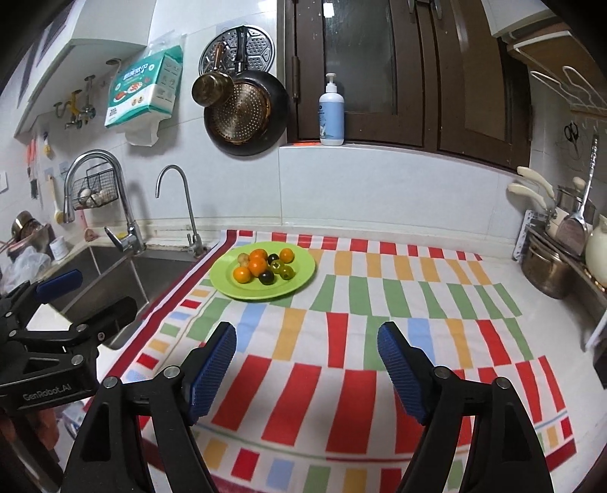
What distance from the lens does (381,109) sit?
1.612ft

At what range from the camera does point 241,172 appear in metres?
0.56

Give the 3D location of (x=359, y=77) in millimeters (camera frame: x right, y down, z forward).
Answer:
(134, -473, 457)

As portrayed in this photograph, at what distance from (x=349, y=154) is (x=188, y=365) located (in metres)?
0.53

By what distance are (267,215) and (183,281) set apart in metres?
0.28

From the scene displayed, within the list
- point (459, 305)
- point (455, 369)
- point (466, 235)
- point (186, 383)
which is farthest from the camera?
point (466, 235)

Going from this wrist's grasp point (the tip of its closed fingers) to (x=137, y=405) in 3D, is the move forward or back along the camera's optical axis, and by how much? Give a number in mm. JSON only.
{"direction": "back", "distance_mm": 74}

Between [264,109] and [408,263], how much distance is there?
479 mm

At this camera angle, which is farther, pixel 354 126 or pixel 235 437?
pixel 354 126

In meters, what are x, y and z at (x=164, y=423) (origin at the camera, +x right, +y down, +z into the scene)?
(-0.043, 0.049, 0.048)

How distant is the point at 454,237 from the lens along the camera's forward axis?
0.53 m

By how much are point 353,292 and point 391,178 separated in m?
0.29

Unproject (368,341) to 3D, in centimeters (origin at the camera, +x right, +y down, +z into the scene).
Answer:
(9.0, 11.7, 31.9)

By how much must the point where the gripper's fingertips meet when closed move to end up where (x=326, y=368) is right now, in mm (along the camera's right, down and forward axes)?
(24, 104, 154)

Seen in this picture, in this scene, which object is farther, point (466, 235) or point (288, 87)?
point (466, 235)

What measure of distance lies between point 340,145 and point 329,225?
206 mm

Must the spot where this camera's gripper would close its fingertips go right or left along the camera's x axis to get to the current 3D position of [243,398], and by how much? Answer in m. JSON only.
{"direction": "left", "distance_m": 0.079}

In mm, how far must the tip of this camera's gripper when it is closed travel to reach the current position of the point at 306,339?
213

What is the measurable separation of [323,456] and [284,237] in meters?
0.51

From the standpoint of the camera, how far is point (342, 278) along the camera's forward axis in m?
0.46

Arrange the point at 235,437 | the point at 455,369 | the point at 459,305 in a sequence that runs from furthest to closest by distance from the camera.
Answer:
the point at 459,305 > the point at 455,369 > the point at 235,437

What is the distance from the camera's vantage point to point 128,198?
55.2 cm

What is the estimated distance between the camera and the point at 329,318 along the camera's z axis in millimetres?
365

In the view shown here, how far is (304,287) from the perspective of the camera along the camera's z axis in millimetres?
440

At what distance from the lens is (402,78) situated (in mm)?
424

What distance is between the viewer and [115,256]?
609 millimetres
